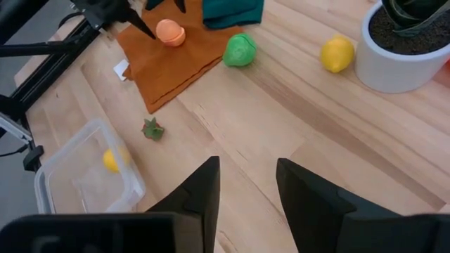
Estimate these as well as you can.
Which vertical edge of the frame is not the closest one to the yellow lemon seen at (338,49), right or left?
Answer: left
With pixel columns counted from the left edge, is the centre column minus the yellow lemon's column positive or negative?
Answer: negative
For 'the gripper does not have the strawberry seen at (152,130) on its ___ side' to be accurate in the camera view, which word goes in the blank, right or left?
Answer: right
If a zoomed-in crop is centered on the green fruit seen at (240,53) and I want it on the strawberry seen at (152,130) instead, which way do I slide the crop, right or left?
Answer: left
